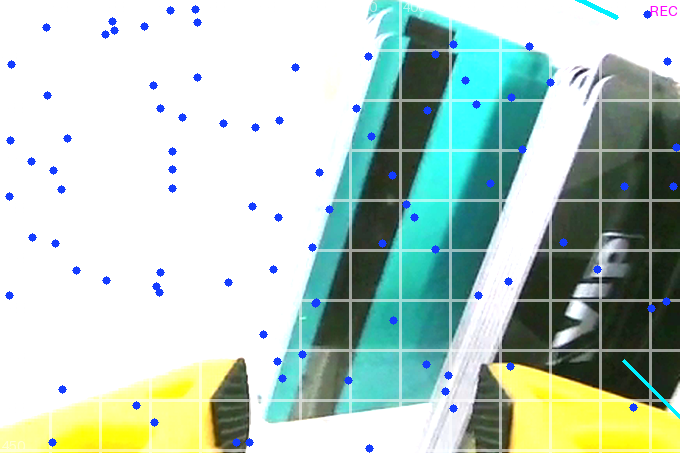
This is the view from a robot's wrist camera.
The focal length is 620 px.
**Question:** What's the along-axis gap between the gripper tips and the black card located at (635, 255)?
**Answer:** Approximately 34 mm

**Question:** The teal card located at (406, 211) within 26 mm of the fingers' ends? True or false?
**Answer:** False

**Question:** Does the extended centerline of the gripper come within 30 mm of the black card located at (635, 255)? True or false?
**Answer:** False

